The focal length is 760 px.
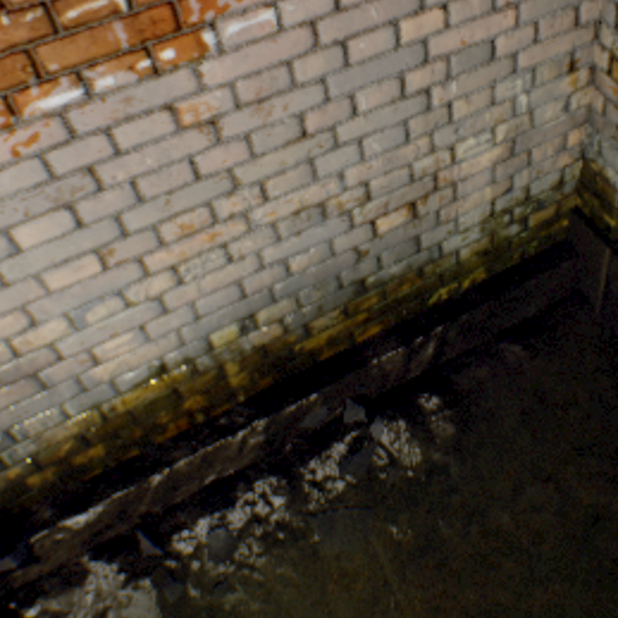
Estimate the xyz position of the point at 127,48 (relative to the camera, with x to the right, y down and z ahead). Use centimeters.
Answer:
(-40, -59, 171)

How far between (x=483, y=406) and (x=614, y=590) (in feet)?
2.54

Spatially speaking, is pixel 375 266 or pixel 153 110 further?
pixel 375 266

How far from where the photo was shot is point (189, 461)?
2.92 meters

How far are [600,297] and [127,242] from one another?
1.91 metres

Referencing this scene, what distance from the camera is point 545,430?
311 cm

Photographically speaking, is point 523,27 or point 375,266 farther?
point 375,266

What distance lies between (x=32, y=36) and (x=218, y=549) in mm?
1974

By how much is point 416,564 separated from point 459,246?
116 centimetres

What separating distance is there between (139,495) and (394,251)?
121cm

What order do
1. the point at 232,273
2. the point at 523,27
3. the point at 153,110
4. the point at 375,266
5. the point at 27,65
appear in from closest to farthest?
the point at 27,65
the point at 153,110
the point at 523,27
the point at 232,273
the point at 375,266

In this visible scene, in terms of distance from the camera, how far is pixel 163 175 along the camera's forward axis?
2.03 metres

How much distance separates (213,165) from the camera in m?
2.07

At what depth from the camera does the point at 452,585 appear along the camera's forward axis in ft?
9.83

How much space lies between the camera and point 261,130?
204 centimetres

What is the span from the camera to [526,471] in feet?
10.1

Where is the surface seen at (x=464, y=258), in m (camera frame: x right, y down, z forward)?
(0.60, -0.20, 2.90)

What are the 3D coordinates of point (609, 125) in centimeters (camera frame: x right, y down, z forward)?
(104, -63, 245)

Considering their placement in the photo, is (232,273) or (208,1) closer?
(208,1)

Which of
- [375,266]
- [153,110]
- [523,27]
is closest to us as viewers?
[153,110]

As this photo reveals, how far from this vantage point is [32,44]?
162 cm

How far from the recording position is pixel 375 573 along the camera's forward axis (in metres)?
3.01

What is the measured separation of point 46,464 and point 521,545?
1.69 m
